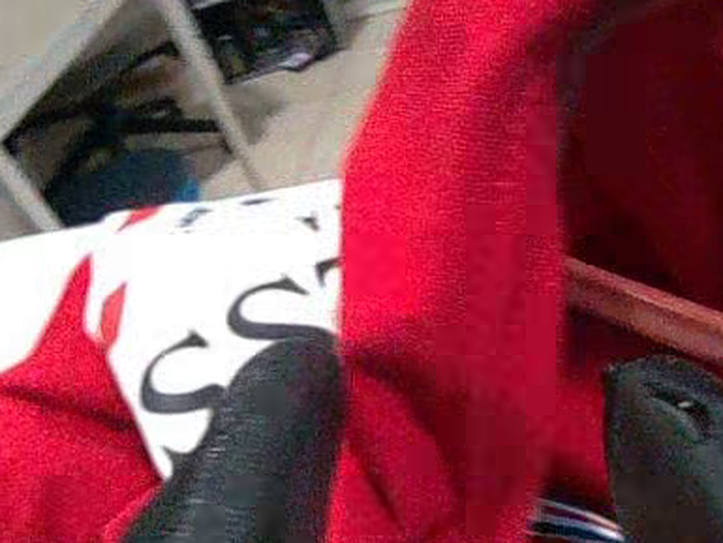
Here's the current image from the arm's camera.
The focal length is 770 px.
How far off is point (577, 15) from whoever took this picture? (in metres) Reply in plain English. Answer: Measured from the camera, point (577, 15) is 0.099 m away.
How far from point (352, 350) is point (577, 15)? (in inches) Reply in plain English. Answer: The straight-line distance between point (577, 15) and point (352, 350) is 2.1 in.
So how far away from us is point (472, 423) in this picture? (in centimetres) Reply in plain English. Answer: The distance between the lens and point (472, 423) is 9.9 cm.
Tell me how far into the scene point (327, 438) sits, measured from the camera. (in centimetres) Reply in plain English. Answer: From where the picture was taken, point (327, 438) is about 9.1 cm away.
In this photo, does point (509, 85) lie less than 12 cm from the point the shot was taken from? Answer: yep
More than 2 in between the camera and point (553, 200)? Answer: yep
